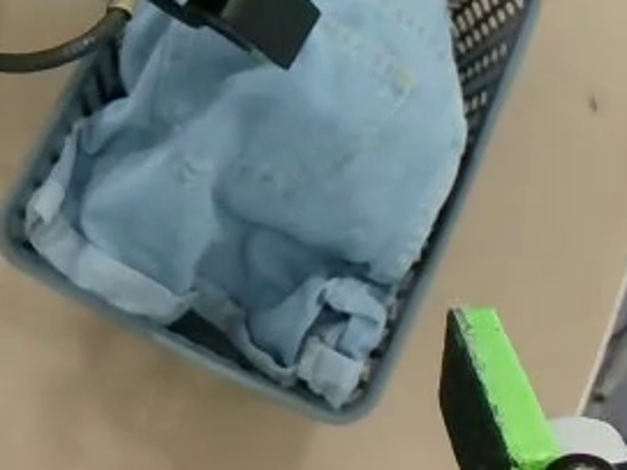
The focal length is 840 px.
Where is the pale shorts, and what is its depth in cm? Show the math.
Pixel: (292, 135)
Edges: (119, 64), (438, 212)
Size in the image = sqrt((438 - 119)^2 + (212 - 64)^2) = 352 px
Real size: about 18.9 cm
Depth = focal length * real size / size in the image = 840 * 18.9 / 352 = 45.1 cm
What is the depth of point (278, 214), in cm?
44.7
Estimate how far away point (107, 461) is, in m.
0.515
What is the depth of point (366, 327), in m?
0.438
